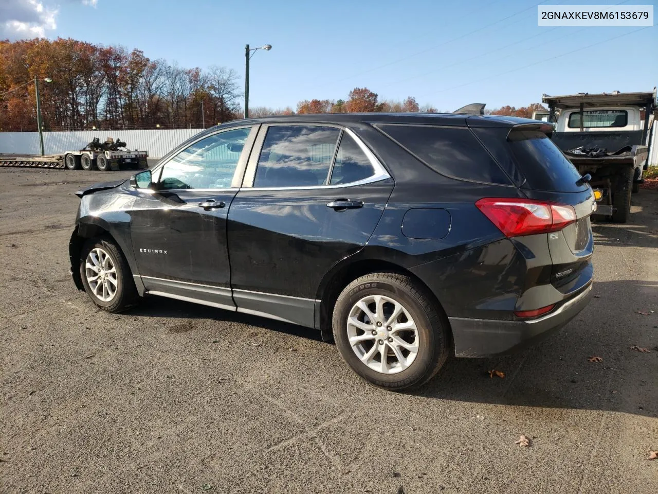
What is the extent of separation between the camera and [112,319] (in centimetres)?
484

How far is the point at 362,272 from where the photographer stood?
356cm

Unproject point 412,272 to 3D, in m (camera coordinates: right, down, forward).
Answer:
(0.53, 0.16, 3.19)

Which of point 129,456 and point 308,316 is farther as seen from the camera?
point 308,316

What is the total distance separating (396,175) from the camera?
3334 millimetres

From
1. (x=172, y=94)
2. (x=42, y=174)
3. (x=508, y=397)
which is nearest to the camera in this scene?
(x=508, y=397)

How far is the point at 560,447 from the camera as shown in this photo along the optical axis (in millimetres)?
2777

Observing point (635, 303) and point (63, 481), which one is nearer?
point (63, 481)

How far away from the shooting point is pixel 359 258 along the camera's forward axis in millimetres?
3359

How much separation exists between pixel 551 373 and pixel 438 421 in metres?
1.14

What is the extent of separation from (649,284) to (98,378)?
5.85 metres

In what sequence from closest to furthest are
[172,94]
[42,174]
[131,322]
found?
1. [131,322]
2. [42,174]
3. [172,94]

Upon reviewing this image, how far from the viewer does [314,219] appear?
139 inches

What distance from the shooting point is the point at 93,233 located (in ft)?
16.4

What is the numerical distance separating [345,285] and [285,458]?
135 cm

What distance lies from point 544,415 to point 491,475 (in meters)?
0.78

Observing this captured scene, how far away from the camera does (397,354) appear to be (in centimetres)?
331

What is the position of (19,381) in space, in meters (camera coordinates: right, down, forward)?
(-2.20, 0.96, 3.59)

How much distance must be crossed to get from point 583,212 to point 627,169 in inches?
260

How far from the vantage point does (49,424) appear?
3045mm

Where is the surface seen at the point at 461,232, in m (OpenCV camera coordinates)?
(0.80, -0.08, 3.02)

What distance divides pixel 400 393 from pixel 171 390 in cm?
156

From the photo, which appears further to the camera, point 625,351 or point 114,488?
point 625,351
